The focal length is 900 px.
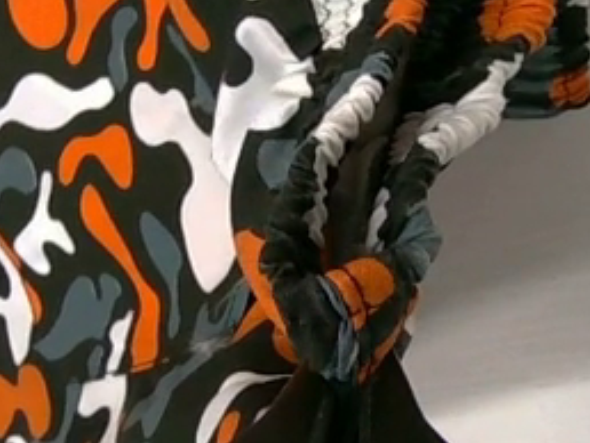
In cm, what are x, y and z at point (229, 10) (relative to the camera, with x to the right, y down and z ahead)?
(-1.2, -4.0, 17.4)

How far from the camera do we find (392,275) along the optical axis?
0.12 metres

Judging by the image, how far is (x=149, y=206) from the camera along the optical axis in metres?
0.22

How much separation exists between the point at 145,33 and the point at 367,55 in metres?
0.09

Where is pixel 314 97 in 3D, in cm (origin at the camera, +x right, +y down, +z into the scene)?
(0.4, -2.0, 14.9)

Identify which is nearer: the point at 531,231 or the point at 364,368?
the point at 364,368

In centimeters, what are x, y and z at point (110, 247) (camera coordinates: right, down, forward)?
(-4.7, 0.7, 23.7)

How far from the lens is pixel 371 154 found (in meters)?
0.13

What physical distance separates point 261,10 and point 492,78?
47 millimetres

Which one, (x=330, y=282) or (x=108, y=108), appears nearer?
(x=330, y=282)

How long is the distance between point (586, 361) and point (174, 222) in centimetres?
11.9

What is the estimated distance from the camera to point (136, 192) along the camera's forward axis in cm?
22.6

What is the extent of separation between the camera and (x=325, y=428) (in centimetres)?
10.6

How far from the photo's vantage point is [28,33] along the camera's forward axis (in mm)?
246

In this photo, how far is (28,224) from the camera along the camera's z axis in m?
0.26

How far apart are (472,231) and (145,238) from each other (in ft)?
0.29

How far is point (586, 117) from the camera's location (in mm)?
215

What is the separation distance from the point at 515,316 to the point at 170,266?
9.8 cm

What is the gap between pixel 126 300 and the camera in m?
0.24
